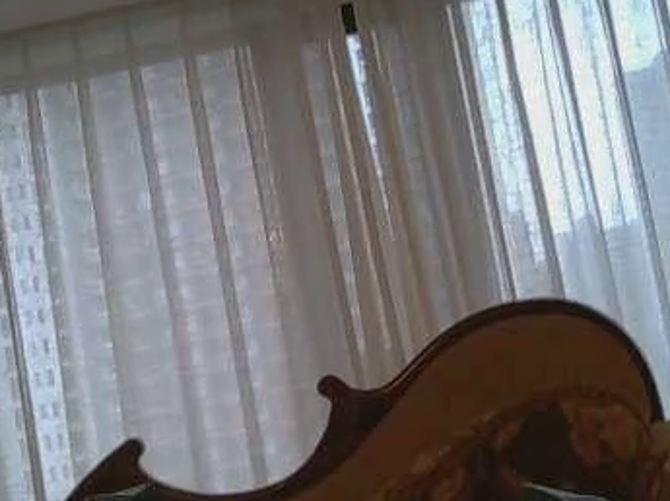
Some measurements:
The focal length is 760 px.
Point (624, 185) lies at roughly 2.65 metres from the camera.
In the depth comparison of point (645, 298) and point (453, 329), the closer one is point (453, 329).
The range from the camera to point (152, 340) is 2.61 metres.
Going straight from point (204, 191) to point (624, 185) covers 1.44 metres.
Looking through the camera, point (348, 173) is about 2.68 metres away.
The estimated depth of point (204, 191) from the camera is 2.68 metres.
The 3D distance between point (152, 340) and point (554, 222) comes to 1.44 metres.
